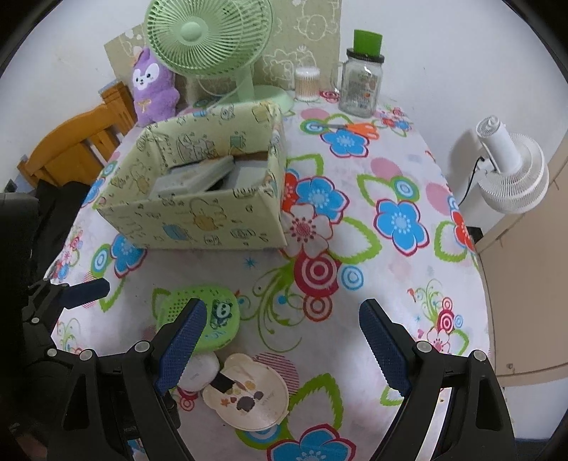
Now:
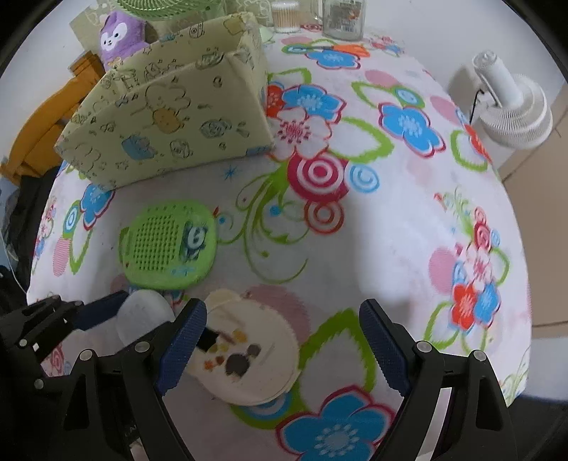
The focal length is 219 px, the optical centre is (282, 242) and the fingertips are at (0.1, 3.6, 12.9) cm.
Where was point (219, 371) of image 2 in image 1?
[232, 406]
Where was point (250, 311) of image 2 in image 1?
[258, 369]
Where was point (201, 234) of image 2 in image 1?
[227, 308]
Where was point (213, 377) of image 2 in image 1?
[227, 410]
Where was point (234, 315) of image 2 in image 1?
[247, 371]
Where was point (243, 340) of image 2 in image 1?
[252, 388]
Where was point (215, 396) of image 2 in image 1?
[226, 423]
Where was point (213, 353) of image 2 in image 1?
[229, 394]
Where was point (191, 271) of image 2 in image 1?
[221, 334]
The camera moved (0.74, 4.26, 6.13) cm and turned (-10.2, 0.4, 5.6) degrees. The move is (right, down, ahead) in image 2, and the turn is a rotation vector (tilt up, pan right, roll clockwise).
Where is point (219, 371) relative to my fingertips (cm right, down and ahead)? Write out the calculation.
In image 1: (232, 406)
Lens distortion: large, but it has little effect on this depth
Without the rotation = (232, 406) rotated by (10.2, -0.4, -5.6) degrees = (249, 356)
Shift in x = 249 − 219 = 30 px
Pixels from centre = 249 − 282 = -33 px
Depth = (focal length × move right − pixels from centre × move ahead) / shift = (219 × 0.74 − (-33) × 6.13) / 30 = (162.06 − (-202.29)) / 30 = 364.35 / 30 = 12.1 cm
Right of the camera ≈ -4.1 cm
Down from the camera ≈ 8.4 cm
Offset = (right, down, depth) − fingertips = (-4.1, 8.4, 12.1) − (0.1, 3.6, 12.9) = (-4.2, 4.8, -0.8) cm
Between the fingers? no
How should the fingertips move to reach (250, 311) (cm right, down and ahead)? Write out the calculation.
In image 1: (258, 369)
Lens distortion: large, but it has little effect on this depth
Without the rotation = (258, 369) rotated by (10.2, -0.4, -5.6) degrees = (268, 323)
Shift in x = 268 − 250 = 18 px
Pixels from centre = 268 − 282 = -14 px
Depth = (focal length × move right − pixels from centre × move ahead) / shift = (219 × 0.74 − (-14) × 6.13) / 18 = (162.06 − (-85.82)) / 18 = 247.88 / 18 = 13.8 cm
Right of the camera ≈ -2.1 cm
Down from the camera ≈ 4.5 cm
Offset = (right, down, depth) − fingertips = (-2.1, 4.5, 13.8) − (0.1, 3.6, 12.9) = (-2.2, 0.9, 0.9) cm
Between the fingers? maybe
